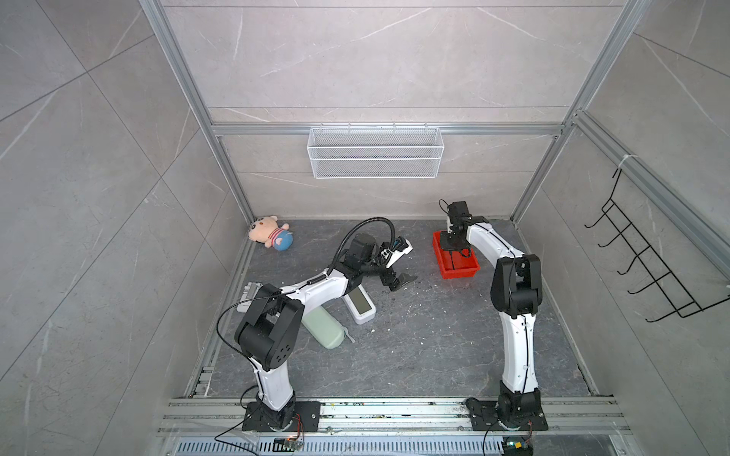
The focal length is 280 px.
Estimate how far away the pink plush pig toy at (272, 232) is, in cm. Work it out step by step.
Edges: (251, 222), (293, 243)
True size ≈ 18.4 cm
Size in pixels = √((293 − 251)² + (243 − 222)²) = 47 px
Depth = focal length × true size ÷ size in pixels = 280 × 18.4 ÷ 47 = 109.6 cm
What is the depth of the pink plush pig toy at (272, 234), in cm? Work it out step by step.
Edges: (265, 247), (278, 221)
True size ≈ 12.1 cm
Size in pixels = √((278 − 265)² + (247 − 221)²) = 29 px
Depth = focal length × true size ÷ size in pixels = 280 × 12.1 ÷ 29 = 116.8 cm
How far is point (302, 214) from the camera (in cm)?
126.0
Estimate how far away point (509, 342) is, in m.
0.660
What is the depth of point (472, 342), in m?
0.886
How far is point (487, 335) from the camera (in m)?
0.901
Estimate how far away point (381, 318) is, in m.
0.937
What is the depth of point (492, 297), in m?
0.667
